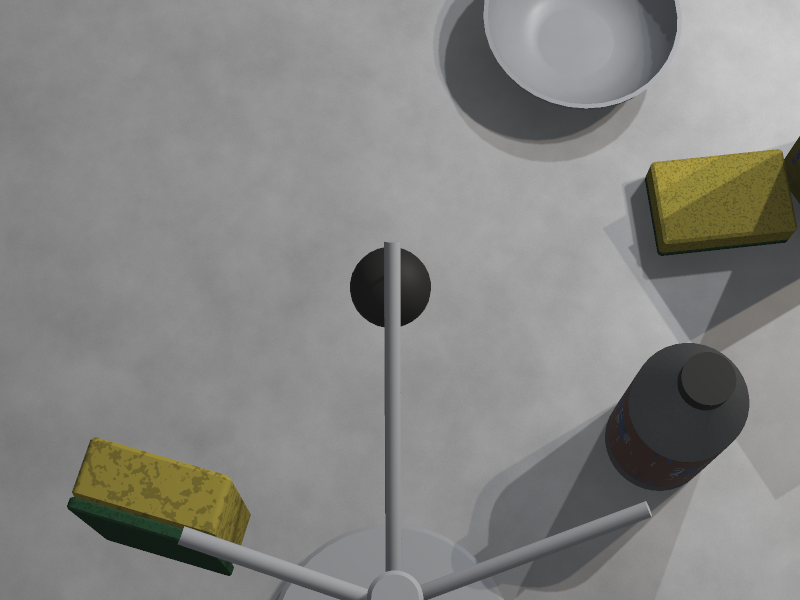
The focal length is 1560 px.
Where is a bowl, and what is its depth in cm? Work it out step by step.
Position in the image: (583, 47)
Opposite edges: (494, 55), (674, 55)
Apparent size = 674 - 494 = 180 px
Real size ≈ 12.0 cm
Distance from the camera = focal length * real size / apparent size = 1560 * 12.0 / 180 = 104.0 cm
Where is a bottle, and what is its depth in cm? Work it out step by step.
Position in the image: (676, 416)
Opposite edges: (635, 377), (715, 457)
Apparent size = sqrt((715 - 635)^2 + (457 - 377)^2) = 113 px
Real size ≈ 6.5 cm
Distance from the camera = focal length * real size / apparent size = 1560 * 6.5 / 113 = 89.7 cm
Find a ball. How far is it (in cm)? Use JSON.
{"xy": [373, 287], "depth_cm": 74.8}
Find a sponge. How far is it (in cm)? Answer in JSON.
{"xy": [156, 502], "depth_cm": 73.0}
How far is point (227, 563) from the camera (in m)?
0.798
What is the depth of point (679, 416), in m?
0.875
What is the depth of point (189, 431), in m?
1.012
